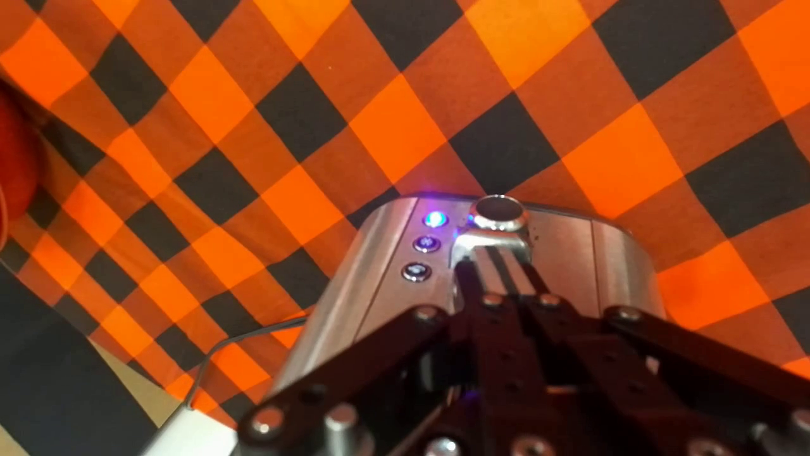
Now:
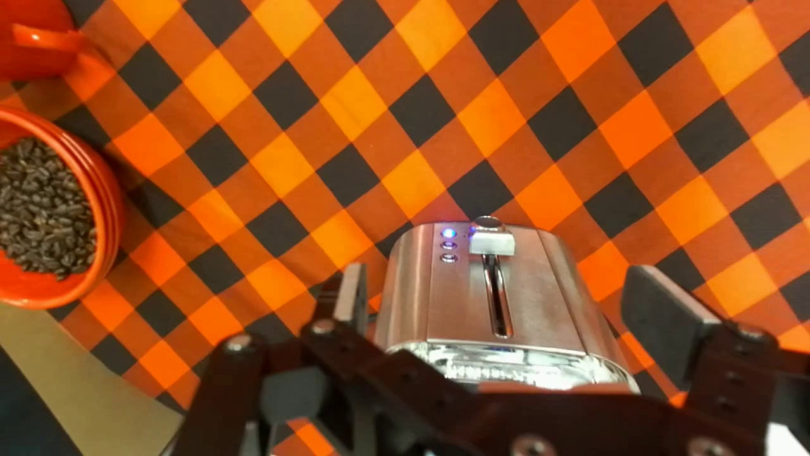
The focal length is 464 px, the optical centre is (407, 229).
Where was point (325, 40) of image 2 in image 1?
out of view
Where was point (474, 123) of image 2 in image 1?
[494, 26]
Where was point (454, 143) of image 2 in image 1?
[457, 66]
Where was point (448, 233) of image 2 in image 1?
[434, 218]
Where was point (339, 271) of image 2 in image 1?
[303, 249]
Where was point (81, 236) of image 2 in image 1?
out of view
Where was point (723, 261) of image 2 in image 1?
out of view
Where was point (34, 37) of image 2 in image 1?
out of view
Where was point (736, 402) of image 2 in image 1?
on the gripper
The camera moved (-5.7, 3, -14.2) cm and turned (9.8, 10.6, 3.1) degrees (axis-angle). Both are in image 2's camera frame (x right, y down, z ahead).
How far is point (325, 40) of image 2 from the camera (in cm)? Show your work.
In image 1: out of view, so can't triangulate
Estimated depth: about 35.3 cm
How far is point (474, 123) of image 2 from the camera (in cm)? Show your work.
In image 1: (494, 26)
Lens distortion: small
Corrected for the turn = (494, 26) rotated by (-9.8, -10.6, -3.1) degrees = (396, 115)
Parallax in x = 396 - 474 = -78 px
Pixels from centre = 396 - 407 = -11 px
Depth = (focal length * move right - pixels from centre * move ahead) / parallax = (464 * (-5.7) - (-11) * (-14.2)) / (-78) = (-2644.8 - 156.2) / (-78) = -2801 / (-78) = 35.9 cm
